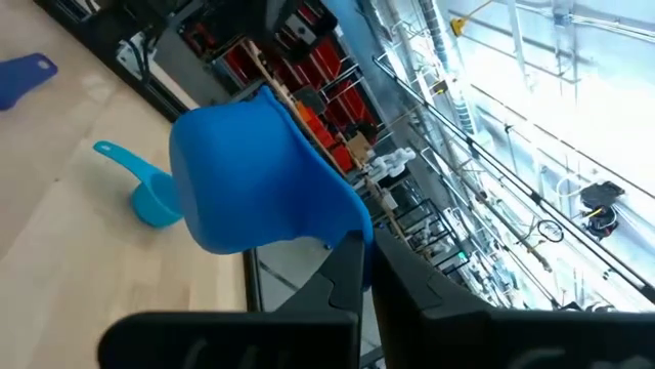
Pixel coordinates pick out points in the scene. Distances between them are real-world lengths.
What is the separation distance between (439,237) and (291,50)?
5.140 metres

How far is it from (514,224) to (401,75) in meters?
2.730

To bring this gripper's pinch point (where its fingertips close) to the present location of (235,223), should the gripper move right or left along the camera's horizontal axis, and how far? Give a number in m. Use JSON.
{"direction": "left", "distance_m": 0.046}

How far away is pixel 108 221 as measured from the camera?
0.368 metres

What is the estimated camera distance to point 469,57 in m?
4.230

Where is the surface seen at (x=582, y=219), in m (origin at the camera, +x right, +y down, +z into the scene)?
(2.921, 0.375, 3.770)

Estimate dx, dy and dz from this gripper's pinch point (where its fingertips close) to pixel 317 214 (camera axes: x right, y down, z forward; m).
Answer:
(-0.015, -0.008, 0.016)

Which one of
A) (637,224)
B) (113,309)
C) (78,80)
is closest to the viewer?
(113,309)

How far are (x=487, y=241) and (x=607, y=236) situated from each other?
159.9 centimetres

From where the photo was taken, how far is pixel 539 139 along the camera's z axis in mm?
3904

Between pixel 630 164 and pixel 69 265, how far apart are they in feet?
13.125

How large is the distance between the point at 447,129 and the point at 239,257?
4.910m

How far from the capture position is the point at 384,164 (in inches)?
142.84

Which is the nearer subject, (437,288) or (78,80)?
(437,288)

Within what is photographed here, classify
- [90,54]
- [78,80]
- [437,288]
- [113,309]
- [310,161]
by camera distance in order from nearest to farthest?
[437,288] < [310,161] < [113,309] < [78,80] < [90,54]

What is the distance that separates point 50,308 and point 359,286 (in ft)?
1.035

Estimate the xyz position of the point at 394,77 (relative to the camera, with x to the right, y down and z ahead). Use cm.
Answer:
(97.8, -162.5, 490.8)

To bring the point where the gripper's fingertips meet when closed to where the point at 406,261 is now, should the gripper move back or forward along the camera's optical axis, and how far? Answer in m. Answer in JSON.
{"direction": "back", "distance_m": 0.030}

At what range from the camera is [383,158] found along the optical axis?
3630 millimetres

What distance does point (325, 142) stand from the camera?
3626 millimetres

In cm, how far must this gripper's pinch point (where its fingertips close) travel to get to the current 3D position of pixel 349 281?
4.0

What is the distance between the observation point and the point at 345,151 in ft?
12.221

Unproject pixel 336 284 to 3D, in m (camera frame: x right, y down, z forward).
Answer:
(0.002, 0.020, 0.068)

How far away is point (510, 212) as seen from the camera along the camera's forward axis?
191.68 inches

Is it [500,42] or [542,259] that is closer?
[500,42]

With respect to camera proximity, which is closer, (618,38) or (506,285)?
(618,38)

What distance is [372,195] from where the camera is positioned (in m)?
3.815
